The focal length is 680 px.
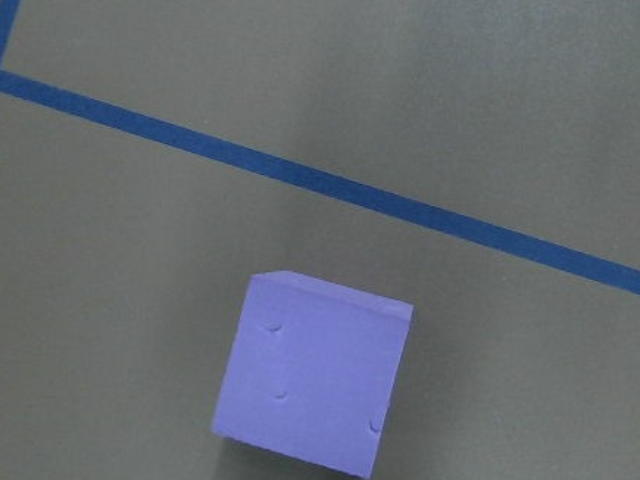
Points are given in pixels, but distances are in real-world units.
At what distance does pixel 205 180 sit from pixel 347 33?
9.3 centimetres

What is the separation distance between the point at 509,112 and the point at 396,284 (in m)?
0.09

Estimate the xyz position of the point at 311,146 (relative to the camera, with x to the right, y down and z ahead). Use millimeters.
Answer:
(-4, -42, 307)

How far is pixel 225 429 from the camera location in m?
0.25

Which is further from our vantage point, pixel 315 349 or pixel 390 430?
pixel 390 430

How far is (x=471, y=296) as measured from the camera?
0.972ft

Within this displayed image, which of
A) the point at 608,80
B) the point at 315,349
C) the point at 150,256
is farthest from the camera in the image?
the point at 150,256

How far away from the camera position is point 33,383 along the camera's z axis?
1.062 feet

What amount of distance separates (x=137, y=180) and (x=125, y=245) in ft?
0.10

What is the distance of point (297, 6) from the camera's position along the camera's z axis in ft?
1.01

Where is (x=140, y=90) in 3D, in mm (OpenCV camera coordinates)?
(-82, -69, 319)

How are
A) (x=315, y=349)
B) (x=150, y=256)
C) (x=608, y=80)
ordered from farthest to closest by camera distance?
(x=150, y=256) > (x=608, y=80) > (x=315, y=349)

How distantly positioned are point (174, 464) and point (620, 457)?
0.651ft

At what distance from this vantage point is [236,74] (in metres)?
0.31

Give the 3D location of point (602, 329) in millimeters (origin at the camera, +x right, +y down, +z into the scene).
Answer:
(123, 39, 288)

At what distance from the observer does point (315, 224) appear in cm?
30.6

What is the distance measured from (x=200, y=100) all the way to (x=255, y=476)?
172mm

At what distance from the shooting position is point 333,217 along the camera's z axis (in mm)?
305

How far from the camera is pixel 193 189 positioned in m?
0.32

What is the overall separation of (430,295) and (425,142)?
68 mm

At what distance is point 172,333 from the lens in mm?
315

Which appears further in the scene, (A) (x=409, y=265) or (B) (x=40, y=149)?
(B) (x=40, y=149)
